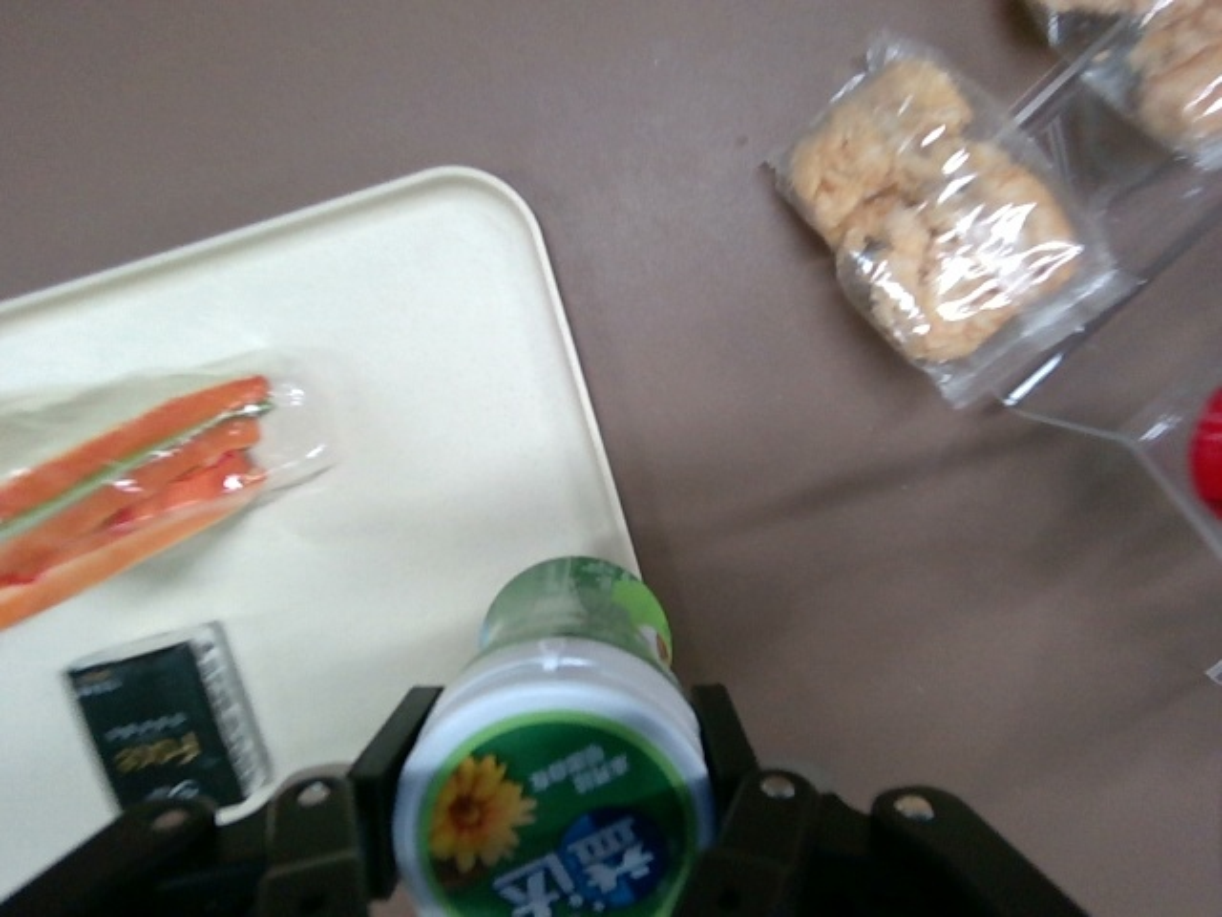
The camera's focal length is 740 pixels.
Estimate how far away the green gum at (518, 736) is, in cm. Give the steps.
Real span ≈ 4.6 cm
Endpoints: (419, 736), (699, 736)
Span in the image = 699 − 419 = 280 px
Distance from the camera = focal length × real span ÷ span in the image = 740 × 4.6 ÷ 280 = 12.2 cm
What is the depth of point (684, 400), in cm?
29.6
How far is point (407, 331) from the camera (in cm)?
29.2
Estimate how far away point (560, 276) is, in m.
0.290
